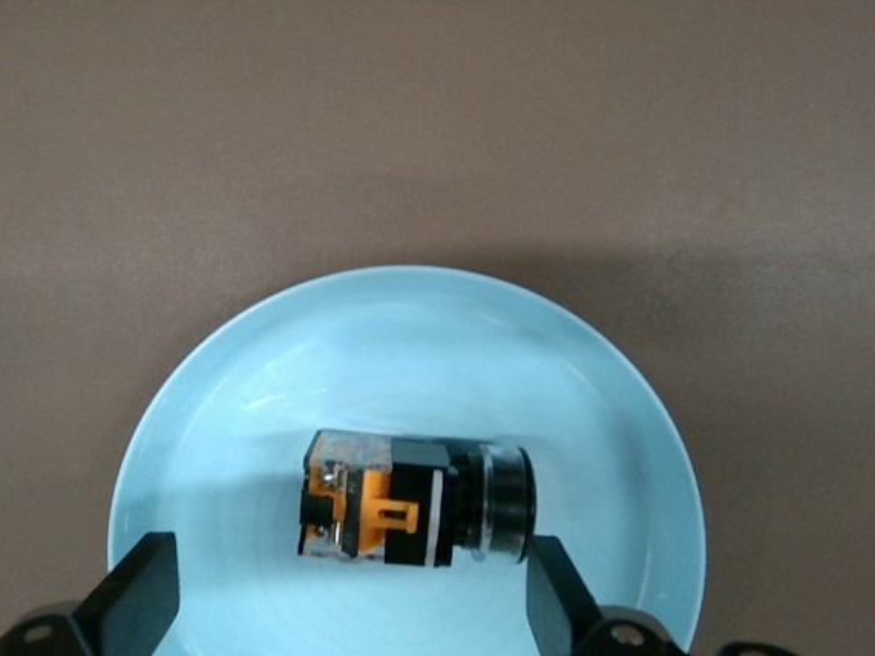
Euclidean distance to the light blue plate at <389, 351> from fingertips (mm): 66
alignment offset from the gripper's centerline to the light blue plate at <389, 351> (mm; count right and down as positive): (10, -57)
